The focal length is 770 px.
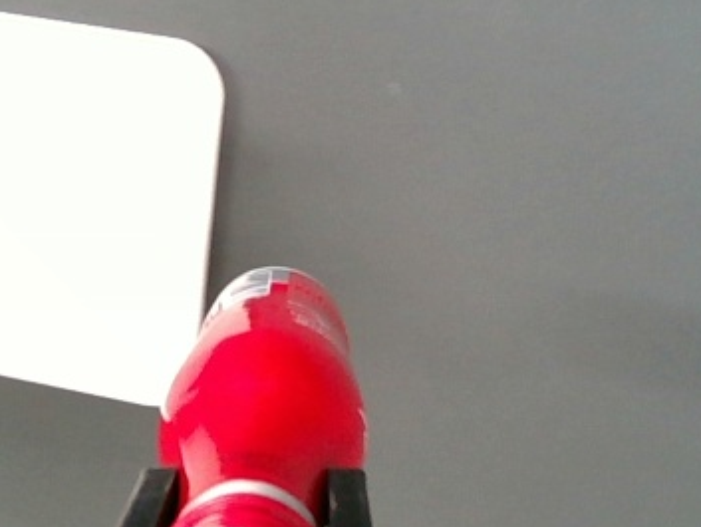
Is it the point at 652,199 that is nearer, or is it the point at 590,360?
the point at 652,199

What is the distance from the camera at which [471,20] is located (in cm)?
46.3

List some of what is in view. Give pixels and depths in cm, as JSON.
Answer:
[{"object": "bottle", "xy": [257, 376], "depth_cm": 15.8}]

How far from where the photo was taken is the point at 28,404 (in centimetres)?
56.9

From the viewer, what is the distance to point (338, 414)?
16.0 centimetres

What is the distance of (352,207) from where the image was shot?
504 mm

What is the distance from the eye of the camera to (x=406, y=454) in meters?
0.557

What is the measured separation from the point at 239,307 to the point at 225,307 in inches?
0.43

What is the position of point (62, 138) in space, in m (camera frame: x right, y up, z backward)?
(-0.194, 0.085, -0.501)

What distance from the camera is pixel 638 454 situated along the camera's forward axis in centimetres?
54.4

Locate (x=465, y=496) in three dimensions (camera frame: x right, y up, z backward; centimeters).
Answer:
(8.2, -16.8, -56.4)

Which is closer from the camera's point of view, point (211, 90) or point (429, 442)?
point (211, 90)

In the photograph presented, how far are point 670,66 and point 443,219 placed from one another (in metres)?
0.160

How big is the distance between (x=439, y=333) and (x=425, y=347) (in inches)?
0.55

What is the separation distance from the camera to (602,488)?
1.817 feet

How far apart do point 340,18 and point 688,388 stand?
13.09 inches

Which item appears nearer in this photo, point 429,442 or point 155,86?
point 155,86

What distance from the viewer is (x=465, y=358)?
531 millimetres
